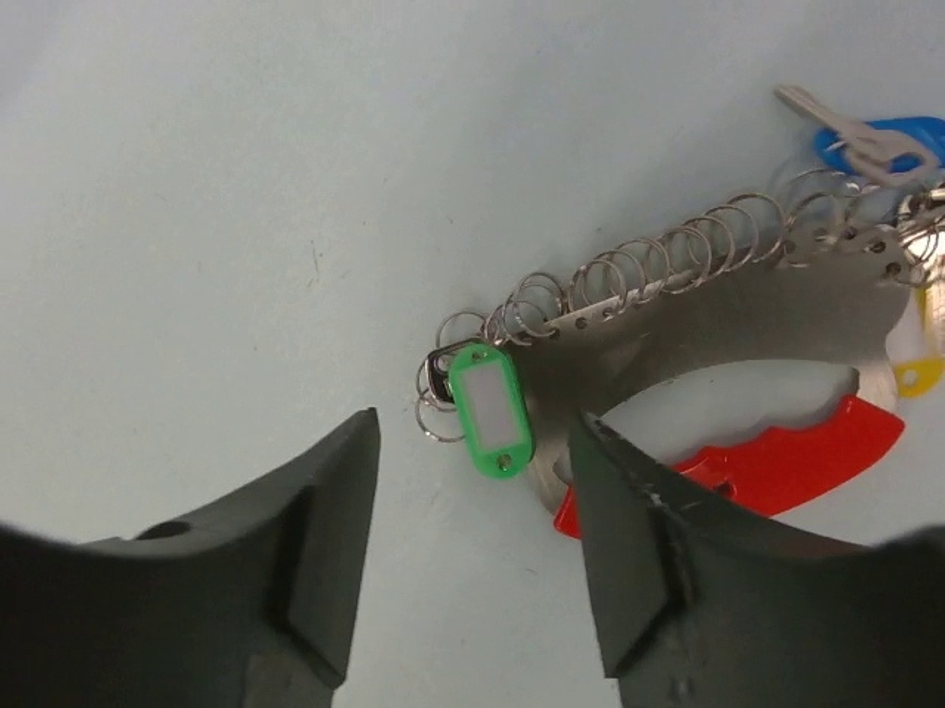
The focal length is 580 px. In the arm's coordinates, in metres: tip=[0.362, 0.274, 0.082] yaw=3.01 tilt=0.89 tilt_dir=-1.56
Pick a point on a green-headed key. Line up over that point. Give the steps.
Green-headed key: at (490, 410)
Where the gripper would land: (507, 401)
Offset right in the image ~ -0.006 m
Offset up in the image ~ -0.003 m
Image right, in the arm's axes = (cos(yaw), sin(yaw)) = (cos(3.01), sin(3.01)) = (-0.991, 0.131)
Image up, in the arm's axes = (-sin(yaw), cos(yaw)) = (-0.131, -0.991)
Move = offset right * image right + offset up * image up = -0.006 * (-0.991, 0.131) + (-0.003) * (-0.131, -0.991) = (0.006, 0.002) m
Goal = tip + move = (0.362, 0.274) + (0.006, 0.002) = (0.368, 0.276) m
Length of the move = sqrt(0.006**2 + 0.002**2) = 0.006 m
Lined up before moving (within 0.02 m)? 0.006 < 0.02, so yes
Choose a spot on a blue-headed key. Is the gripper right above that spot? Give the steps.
Blue-headed key: at (879, 143)
Where the gripper would land: (507, 401)
Offset right in the image ~ 0.125 m
Offset up in the image ~ 0.087 m
Image right, in the arm's axes = (cos(yaw), sin(yaw)) = (cos(3.01), sin(3.01)) = (-0.991, 0.131)
Image up, in the arm's axes = (-sin(yaw), cos(yaw)) = (-0.131, -0.991)
Move = offset right * image right + offset up * image up = 0.125 * (-0.991, 0.131) + 0.087 * (-0.131, -0.991) = (-0.135, -0.070) m
Goal = tip + move = (0.362, 0.274) + (-0.135, -0.070) = (0.227, 0.204) m
Length of the move = sqrt((-0.135)**2 + (-0.070)**2) = 0.152 m
Lined up (within 0.02 m)? 0.152 >= 0.02, so no
